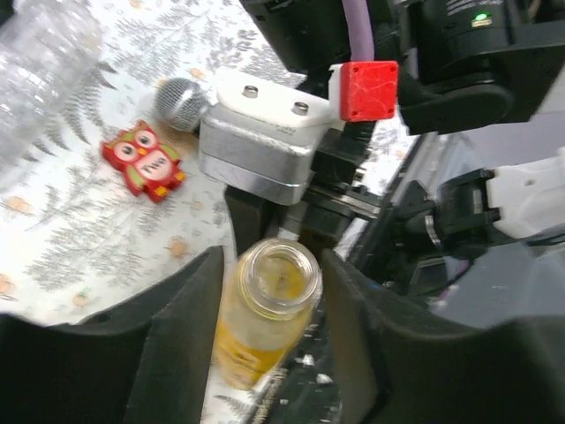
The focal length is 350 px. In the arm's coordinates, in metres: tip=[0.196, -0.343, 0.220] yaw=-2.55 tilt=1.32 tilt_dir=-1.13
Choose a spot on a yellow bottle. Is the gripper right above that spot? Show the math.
Yellow bottle: at (271, 295)
Where the gripper would land: (272, 257)
Offset right in the image: about -0.001 m
Offset up in the image: about -0.016 m
Image right, in the arm's axes = (cos(yaw), sin(yaw)) = (cos(-2.55), sin(-2.55)) = (-0.830, -0.558)
Image up, in the arm's axes = (-sin(yaw), cos(yaw)) = (0.558, -0.830)
Move = offset right * image right + offset up * image up = -0.001 * (-0.830, -0.558) + (-0.016) * (0.558, -0.830) = (-0.008, 0.014) m
Goal = tip + move = (0.196, -0.343) + (-0.008, 0.014) = (0.188, -0.329) m
Length of the move = sqrt((-0.008)^2 + 0.014^2) = 0.016 m
Lined up (within 0.02 m)? 0.016 < 0.02, so yes
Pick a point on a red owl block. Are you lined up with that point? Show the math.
Red owl block: at (147, 163)
Where the gripper would land: (272, 257)
Offset right in the image: about -0.037 m
Offset up in the image: about 0.125 m
Image right, in the arm's axes = (cos(yaw), sin(yaw)) = (cos(-2.55), sin(-2.55)) = (-0.830, -0.558)
Image up, in the arm's axes = (-sin(yaw), cos(yaw)) = (0.558, -0.830)
Move = offset right * image right + offset up * image up = -0.037 * (-0.830, -0.558) + 0.125 * (0.558, -0.830) = (0.100, -0.083) m
Goal = tip + move = (0.196, -0.343) + (0.100, -0.083) = (0.296, -0.426) m
Length of the move = sqrt(0.100^2 + (-0.083)^2) = 0.130 m
Lined up (within 0.02 m)? 0.130 >= 0.02, so no
